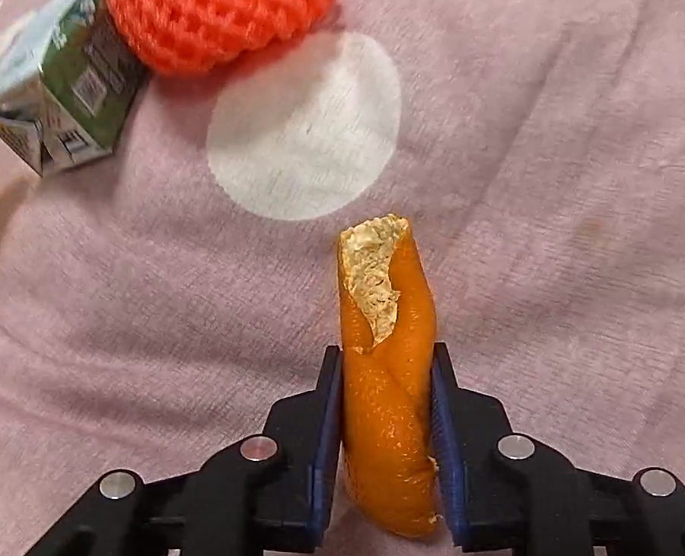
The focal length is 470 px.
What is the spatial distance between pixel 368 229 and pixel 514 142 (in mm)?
51

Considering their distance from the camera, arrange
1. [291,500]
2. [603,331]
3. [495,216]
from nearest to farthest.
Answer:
[291,500]
[603,331]
[495,216]

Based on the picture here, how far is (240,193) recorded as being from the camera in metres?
0.153

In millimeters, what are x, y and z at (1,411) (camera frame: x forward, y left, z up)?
(119, 112, -45)

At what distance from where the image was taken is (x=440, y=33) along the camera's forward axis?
13.7cm

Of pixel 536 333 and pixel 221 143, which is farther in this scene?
pixel 221 143

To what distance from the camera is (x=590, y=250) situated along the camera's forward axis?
0.375 feet

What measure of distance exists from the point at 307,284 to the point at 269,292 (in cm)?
1.2

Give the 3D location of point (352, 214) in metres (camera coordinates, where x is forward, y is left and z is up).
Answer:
(0.147, -0.003, 0.020)

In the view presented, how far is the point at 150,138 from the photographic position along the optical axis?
0.525 feet

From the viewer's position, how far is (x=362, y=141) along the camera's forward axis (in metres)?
0.144

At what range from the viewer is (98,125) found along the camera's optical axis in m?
0.145

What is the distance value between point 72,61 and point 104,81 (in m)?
0.017

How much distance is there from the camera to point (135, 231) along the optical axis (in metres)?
0.152

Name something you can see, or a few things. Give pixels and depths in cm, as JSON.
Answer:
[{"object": "orange peel", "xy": [387, 355], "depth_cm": 10.8}]

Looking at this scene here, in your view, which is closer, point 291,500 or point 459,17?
point 291,500

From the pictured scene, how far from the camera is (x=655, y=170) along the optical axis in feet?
0.341

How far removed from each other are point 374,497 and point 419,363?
33 mm
